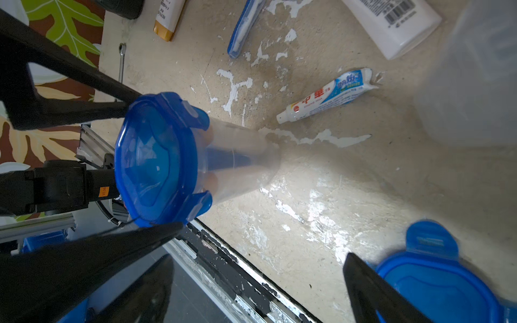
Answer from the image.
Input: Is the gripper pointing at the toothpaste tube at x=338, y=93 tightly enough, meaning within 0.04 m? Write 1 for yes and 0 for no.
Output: 0
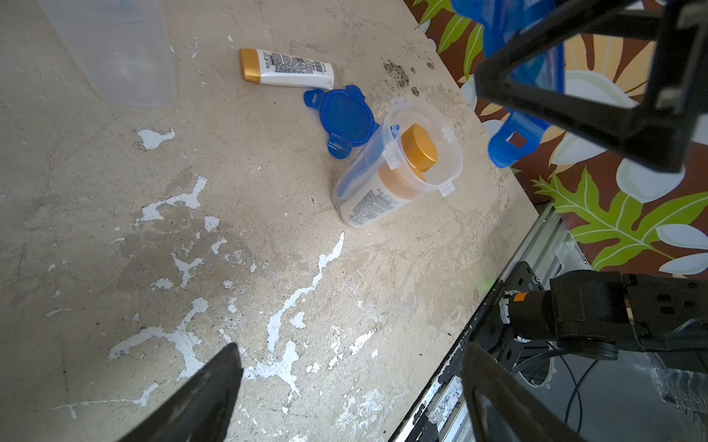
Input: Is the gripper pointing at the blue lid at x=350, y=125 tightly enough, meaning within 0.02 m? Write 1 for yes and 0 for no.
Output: 0
